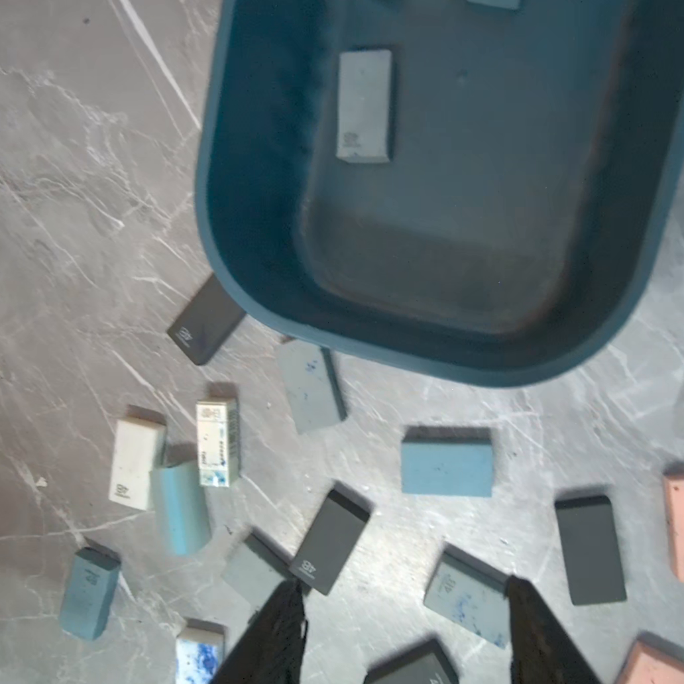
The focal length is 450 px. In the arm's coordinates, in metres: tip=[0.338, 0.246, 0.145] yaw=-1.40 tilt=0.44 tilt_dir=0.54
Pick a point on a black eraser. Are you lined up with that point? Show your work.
Black eraser: at (411, 683)
Going straight down, the gripper lands at: (451, 451)
Error right in the image ≈ -0.020 m
Error up in the image ≈ -0.113 m
Image right, in the arm's axes = (cos(yaw), sin(yaw)) = (cos(-1.40), sin(-1.40)) = (0.170, -0.985)
Image up, in the arm's axes = (-sin(yaw), cos(yaw)) = (0.985, 0.170)
Move = error right × image right + error up × image up = -0.020 × (0.170, -0.985) + (-0.113) × (0.985, 0.170) = (-0.115, 0.000) m
Target = tip + move = (0.338, 0.246) + (-0.115, 0.000) = (0.223, 0.246) m
Distance to move = √((-0.115)² + 0.000²) = 0.115 m
Lined up (within 0.02 m)? 0.115 ≥ 0.02, so no
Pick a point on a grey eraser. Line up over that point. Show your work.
Grey eraser: at (364, 103)
Going straight down, the gripper lands at: (451, 451)
Error right in the image ≈ -0.042 m
Error up in the image ≈ 0.152 m
Image right, in the arm's axes = (cos(yaw), sin(yaw)) = (cos(-1.40), sin(-1.40)) = (0.170, -0.985)
Image up, in the arm's axes = (-sin(yaw), cos(yaw)) = (0.985, 0.170)
Move = error right × image right + error up × image up = -0.042 × (0.170, -0.985) + 0.152 × (0.985, 0.170) = (0.143, 0.067) m
Target = tip + move = (0.338, 0.246) + (0.143, 0.067) = (0.481, 0.313) m
Distance to move = √(0.143² + 0.067²) = 0.158 m
Lined up before the move (within 0.02 m)? 0.158 ≥ 0.02, so no
